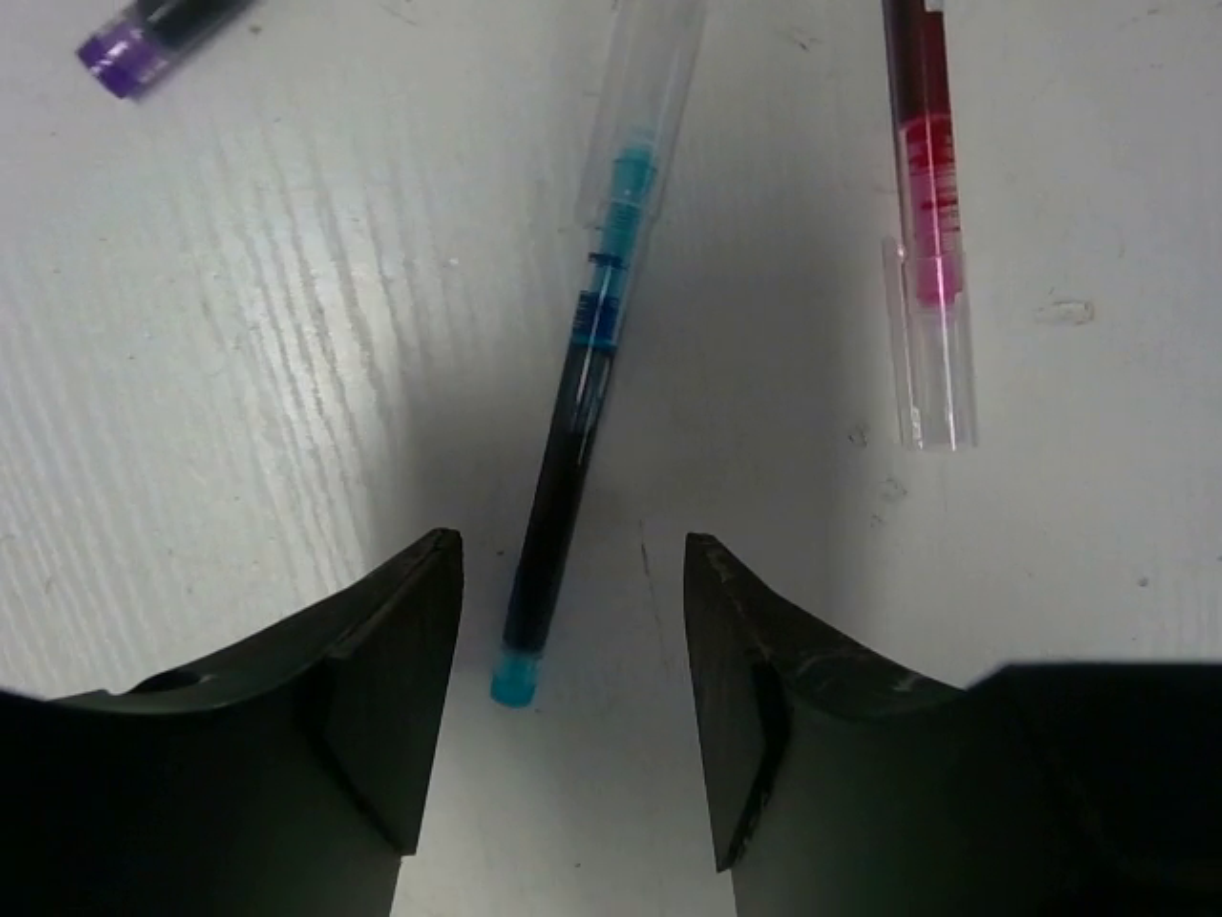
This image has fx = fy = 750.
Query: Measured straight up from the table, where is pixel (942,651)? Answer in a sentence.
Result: It's 0.0 in up.
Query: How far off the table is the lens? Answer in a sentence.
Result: The camera is at 5.9 in.
